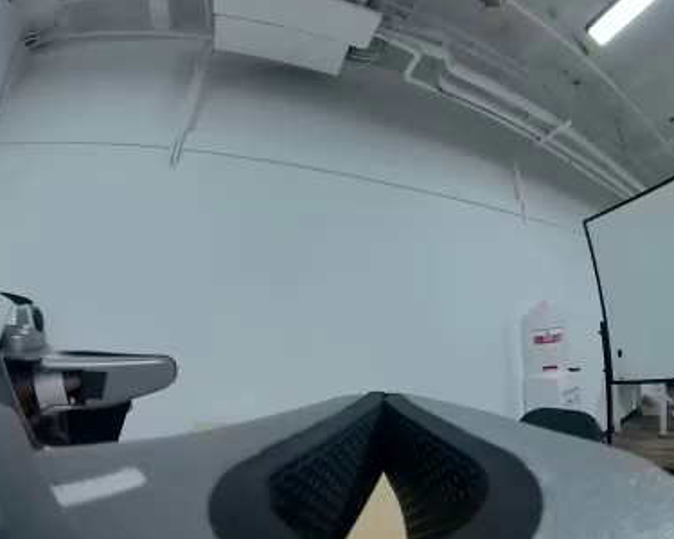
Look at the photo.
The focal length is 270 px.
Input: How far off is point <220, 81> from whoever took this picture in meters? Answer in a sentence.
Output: From the lens, point <220, 81> is about 1.53 m away.
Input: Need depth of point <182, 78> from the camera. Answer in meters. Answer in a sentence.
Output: The camera sees point <182, 78> at a depth of 1.46 m.
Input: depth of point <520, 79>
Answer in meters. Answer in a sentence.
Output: Seen from the camera, point <520, 79> lies at a depth of 1.49 m.
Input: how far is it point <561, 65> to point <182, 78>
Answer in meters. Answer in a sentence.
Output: The straight-line distance between point <561, 65> and point <182, 78> is 3.23 m.
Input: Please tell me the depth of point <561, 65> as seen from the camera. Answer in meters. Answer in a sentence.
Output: The distance from the camera to point <561, 65> is 1.67 m.
